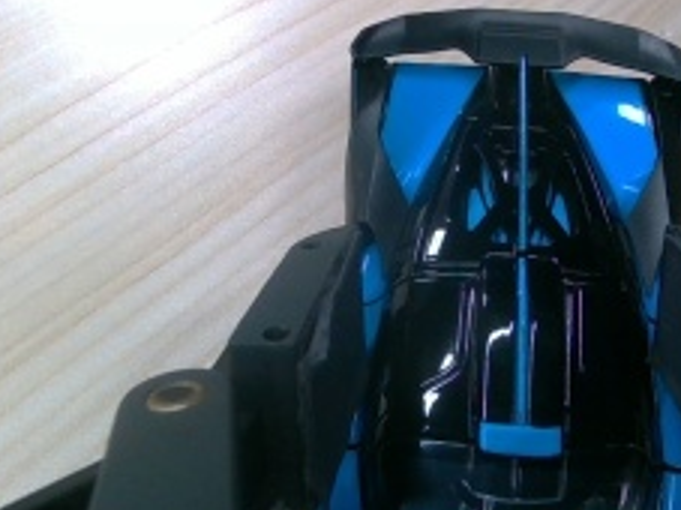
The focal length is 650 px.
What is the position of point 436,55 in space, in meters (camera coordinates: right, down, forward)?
(0.018, -0.037, 0.120)

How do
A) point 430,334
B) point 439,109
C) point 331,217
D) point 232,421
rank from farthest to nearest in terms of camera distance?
point 331,217 → point 439,109 → point 430,334 → point 232,421

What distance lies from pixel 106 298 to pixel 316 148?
0.057m

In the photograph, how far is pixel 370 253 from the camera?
99 mm

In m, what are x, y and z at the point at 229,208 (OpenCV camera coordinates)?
(-0.025, -0.011, 0.155)

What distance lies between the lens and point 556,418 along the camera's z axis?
8.0 cm

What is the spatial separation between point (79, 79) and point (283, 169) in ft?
0.201

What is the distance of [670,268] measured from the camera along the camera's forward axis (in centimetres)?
8.3

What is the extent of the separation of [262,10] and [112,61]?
0.042m

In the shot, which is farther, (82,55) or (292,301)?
(82,55)

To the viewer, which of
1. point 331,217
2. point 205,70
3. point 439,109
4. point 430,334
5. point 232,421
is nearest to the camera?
point 232,421

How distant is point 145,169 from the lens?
0.534 feet

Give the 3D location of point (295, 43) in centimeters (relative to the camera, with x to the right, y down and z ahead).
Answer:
(-1.2, -5.7, 17.9)

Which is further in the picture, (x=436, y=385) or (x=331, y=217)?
(x=331, y=217)

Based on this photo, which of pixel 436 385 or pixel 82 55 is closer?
pixel 436 385

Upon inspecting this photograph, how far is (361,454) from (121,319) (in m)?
0.078

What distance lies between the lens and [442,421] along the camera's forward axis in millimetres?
82

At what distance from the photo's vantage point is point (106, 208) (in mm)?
158

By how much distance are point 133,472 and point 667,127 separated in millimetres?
97

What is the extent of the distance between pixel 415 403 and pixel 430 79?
60 mm

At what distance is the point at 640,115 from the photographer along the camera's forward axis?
4.21 inches

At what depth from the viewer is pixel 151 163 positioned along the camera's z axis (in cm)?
16.3

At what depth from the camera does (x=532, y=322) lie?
0.275 ft
